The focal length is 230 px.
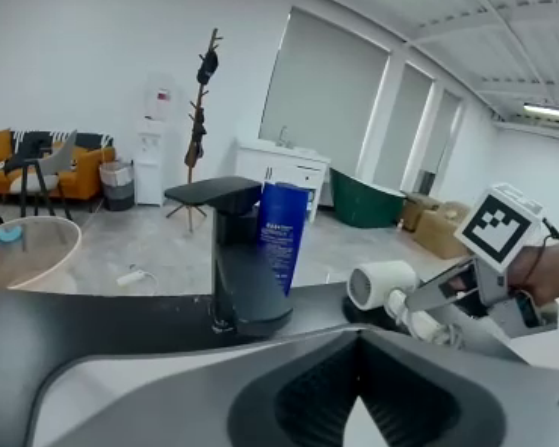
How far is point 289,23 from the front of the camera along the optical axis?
2114mm

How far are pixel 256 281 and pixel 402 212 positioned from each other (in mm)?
3103

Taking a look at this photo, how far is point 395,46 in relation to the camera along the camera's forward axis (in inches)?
90.96

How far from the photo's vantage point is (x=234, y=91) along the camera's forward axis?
233.9 cm

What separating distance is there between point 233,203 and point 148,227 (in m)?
2.080

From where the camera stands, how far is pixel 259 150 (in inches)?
86.81

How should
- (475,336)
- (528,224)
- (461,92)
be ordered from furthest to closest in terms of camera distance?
(461,92)
(475,336)
(528,224)

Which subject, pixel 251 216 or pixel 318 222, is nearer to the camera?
pixel 251 216

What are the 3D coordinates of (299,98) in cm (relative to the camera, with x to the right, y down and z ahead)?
(17.4, -146.4, 251.6)

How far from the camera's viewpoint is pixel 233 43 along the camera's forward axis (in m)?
2.114

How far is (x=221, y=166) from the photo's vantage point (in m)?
2.620

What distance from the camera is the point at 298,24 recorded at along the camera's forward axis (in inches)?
84.04

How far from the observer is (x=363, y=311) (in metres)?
0.333

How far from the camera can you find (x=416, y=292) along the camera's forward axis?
0.233m

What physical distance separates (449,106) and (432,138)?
26.06 inches

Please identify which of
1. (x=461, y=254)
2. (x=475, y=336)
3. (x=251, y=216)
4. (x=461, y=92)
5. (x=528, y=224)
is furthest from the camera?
(x=461, y=92)

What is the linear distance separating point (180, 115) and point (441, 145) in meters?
3.887

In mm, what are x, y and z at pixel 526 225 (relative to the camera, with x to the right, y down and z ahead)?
(196, 2, 114)

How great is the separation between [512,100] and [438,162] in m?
1.879

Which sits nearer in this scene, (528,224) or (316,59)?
(528,224)

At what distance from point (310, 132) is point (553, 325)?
288.1 centimetres

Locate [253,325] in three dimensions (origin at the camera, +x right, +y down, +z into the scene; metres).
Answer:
(-0.020, 0.066, 0.148)
